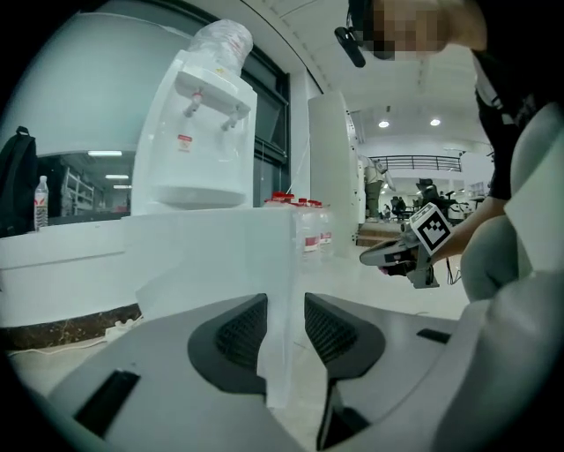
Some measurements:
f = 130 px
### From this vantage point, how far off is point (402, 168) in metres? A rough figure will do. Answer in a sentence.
Point (402, 168) sits about 4.4 m away.

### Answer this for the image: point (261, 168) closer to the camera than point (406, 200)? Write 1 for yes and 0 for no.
1

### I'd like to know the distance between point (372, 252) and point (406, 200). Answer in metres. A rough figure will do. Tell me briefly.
Looks like 6.7 m.

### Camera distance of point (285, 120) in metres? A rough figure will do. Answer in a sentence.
I'd say 1.4 m.

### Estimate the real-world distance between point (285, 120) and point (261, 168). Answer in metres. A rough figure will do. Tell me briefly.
Somewhere around 0.7 m.

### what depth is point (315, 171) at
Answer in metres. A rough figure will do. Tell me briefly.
Approximately 1.3 m.

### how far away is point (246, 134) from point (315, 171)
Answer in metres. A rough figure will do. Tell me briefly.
~1.1 m

